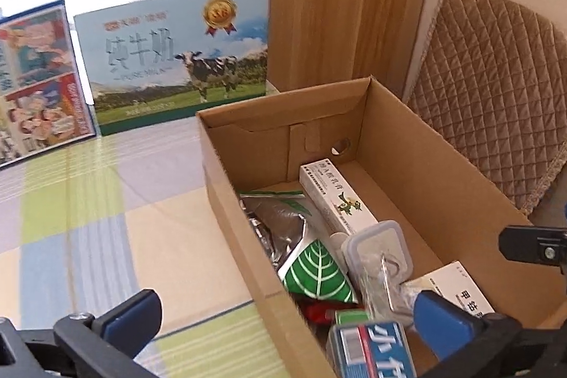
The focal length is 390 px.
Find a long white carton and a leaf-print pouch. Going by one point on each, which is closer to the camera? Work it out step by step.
Long white carton: at (338, 197), depth ≈ 44.0 cm
Leaf-print pouch: at (316, 275), depth ≈ 32.6 cm
Depths: 32.6 < 44.0
Closer to the camera: leaf-print pouch
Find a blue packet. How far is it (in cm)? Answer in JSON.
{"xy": [374, 360], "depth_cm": 24.5}
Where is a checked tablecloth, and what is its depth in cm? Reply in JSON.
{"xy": [37, 242], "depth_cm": 40.1}
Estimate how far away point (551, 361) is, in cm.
6.5
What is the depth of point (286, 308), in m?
0.248
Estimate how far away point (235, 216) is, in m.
0.315
